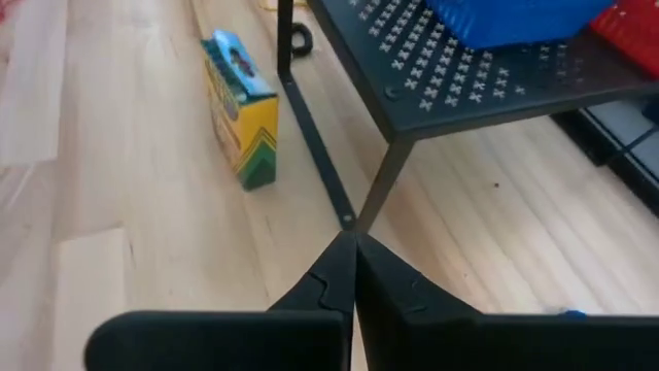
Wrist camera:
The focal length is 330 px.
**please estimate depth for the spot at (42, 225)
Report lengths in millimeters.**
243 millimeters

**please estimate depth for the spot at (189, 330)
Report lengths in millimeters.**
34 millimeters

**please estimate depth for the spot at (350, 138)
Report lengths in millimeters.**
333 millimeters

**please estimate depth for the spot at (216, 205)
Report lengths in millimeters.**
272 millimeters

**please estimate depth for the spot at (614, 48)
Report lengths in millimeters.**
225 millimeters

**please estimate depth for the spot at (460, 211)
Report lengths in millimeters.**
303 millimeters

